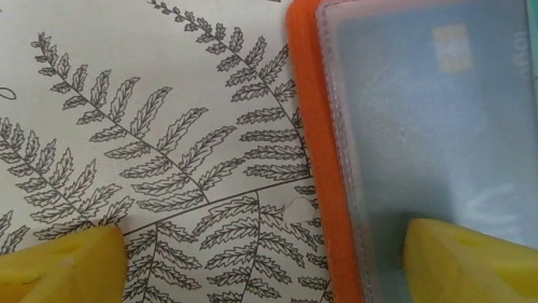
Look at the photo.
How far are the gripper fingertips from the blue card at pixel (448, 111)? Looks like 5.2 cm.
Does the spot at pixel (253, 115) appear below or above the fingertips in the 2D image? In the 2D image, the spot at pixel (253, 115) is above the fingertips.
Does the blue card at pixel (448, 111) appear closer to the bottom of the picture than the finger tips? No.
